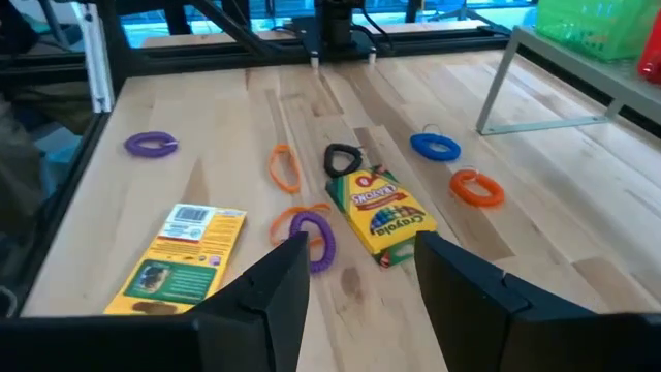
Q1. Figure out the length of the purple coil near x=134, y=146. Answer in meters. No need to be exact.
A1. Estimated 0.06 meters.

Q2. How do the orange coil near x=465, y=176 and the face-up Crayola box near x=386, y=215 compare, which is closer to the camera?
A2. It's the face-up Crayola box.

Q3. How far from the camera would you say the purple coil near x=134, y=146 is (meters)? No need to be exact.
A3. 0.39 meters, roughly.

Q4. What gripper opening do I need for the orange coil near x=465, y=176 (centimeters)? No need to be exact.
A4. Probably around 6 centimeters.

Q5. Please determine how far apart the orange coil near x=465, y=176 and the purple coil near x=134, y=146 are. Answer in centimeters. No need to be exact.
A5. It's about 38 centimeters.

